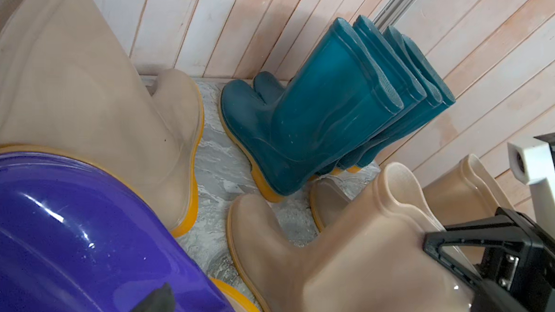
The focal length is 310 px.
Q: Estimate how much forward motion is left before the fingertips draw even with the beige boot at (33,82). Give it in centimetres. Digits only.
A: 11.3
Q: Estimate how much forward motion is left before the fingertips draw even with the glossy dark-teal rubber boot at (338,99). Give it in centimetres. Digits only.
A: 34.5
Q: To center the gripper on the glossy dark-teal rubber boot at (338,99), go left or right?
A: right
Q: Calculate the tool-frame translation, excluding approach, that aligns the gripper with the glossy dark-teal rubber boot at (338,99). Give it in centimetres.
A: 2.2 right, 9.0 down
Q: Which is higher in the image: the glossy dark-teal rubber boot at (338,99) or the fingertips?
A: the glossy dark-teal rubber boot at (338,99)
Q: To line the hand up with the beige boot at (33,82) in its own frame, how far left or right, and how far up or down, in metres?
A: 0.172 left, 0.022 up
